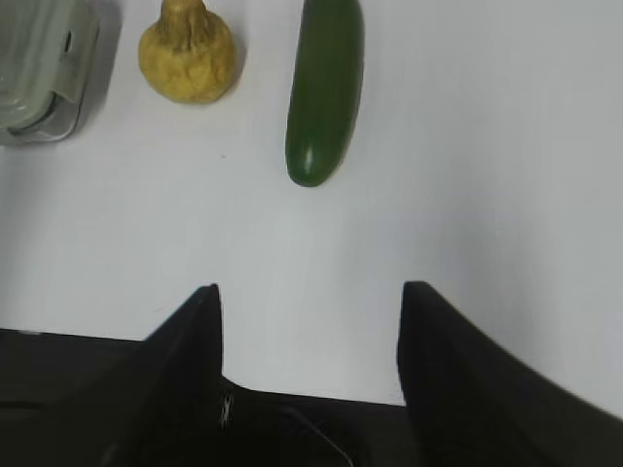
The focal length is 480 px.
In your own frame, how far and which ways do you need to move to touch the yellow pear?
8.1 cm left, 3.8 cm up, 25.8 cm forward
